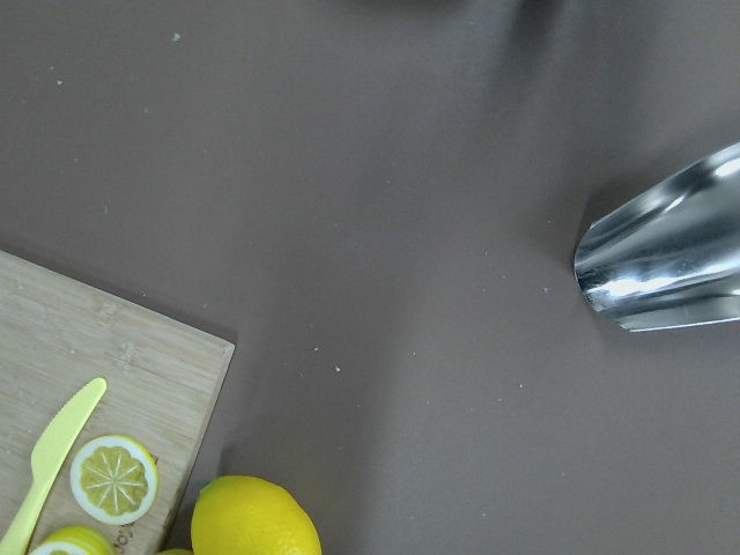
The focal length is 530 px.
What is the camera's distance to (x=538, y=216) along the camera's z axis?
13.32 inches

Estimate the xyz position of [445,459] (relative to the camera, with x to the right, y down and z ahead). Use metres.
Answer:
(0.048, 0.119, 0.346)

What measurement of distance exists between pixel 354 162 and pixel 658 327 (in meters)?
0.214

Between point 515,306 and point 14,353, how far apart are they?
1.090 feet

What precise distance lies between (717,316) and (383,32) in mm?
269

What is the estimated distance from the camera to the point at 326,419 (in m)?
0.354

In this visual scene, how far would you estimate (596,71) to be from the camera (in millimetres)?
334

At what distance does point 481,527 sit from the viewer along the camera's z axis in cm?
34.4

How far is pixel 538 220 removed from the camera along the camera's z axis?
0.338m

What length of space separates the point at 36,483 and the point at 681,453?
16.26 inches

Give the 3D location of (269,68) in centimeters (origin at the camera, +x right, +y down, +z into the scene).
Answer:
(-6.7, -13.7, 35.5)

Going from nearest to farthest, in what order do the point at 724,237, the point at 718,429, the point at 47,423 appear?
the point at 724,237 → the point at 718,429 → the point at 47,423

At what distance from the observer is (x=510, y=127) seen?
0.339m

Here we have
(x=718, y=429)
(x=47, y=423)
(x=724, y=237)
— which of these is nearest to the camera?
(x=724, y=237)

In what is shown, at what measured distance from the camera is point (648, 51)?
0.330m

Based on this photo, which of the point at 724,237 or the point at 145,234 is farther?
the point at 145,234

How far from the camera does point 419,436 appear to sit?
34.8 centimetres

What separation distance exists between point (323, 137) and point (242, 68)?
0.072m

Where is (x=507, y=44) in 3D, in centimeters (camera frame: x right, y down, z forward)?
(8.6, -14.7, 33.9)

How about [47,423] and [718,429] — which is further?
[47,423]

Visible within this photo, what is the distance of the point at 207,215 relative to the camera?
36.1 centimetres

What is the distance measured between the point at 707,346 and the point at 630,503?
4.29 inches

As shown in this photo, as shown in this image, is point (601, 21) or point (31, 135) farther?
point (31, 135)
